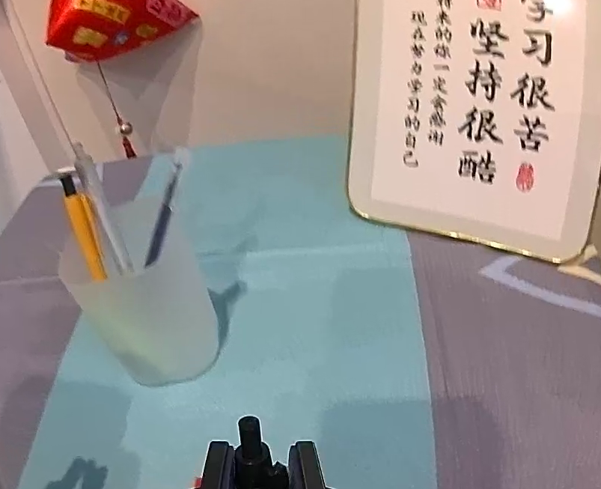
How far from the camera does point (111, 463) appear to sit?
231 millimetres

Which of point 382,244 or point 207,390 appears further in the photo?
point 382,244

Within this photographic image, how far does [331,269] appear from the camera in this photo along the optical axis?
0.33 metres

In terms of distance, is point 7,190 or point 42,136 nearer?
point 42,136

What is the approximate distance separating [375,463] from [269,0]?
1.883 feet

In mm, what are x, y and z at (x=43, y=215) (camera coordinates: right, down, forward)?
(-279, -43, 452)

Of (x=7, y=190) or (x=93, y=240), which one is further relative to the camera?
(x=7, y=190)

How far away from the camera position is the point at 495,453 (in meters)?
0.21

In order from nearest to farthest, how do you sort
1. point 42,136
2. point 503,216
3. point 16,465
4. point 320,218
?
point 16,465 < point 503,216 < point 320,218 < point 42,136

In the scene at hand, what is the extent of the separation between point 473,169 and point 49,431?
34.6cm

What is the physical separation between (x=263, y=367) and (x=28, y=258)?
0.914ft

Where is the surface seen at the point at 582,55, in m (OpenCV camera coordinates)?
(0.198, -0.143, 0.263)

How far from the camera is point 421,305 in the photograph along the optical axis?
0.30 metres

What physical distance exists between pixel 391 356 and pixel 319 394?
0.165 ft

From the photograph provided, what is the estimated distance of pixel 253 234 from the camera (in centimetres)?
37.2

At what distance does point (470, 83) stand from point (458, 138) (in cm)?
4.3

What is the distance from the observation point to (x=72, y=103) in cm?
69.1

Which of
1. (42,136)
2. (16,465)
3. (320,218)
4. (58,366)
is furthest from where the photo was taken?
(42,136)

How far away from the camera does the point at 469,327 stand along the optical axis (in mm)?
279

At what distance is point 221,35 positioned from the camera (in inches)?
23.90

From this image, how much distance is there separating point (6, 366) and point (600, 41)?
502 mm

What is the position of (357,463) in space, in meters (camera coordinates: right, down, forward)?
(0.031, 0.113, 0.220)

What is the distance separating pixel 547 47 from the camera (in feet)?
0.90
